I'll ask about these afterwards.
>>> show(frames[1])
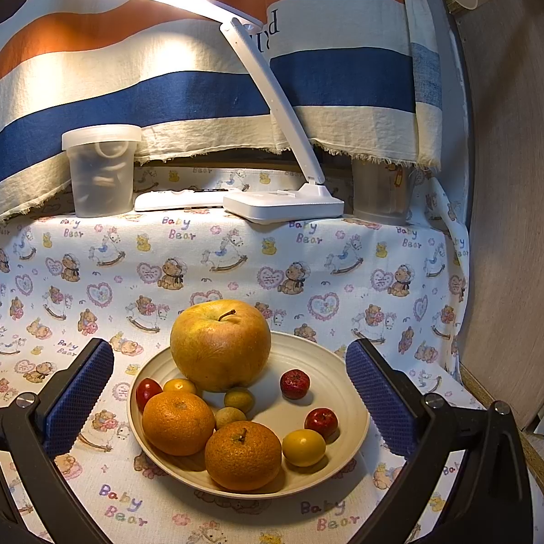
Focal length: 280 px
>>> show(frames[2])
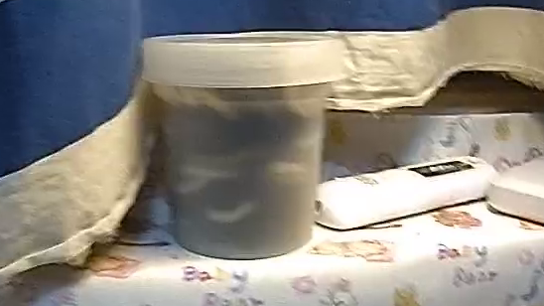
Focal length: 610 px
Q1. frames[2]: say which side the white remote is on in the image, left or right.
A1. right

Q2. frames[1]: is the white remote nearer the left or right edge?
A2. left

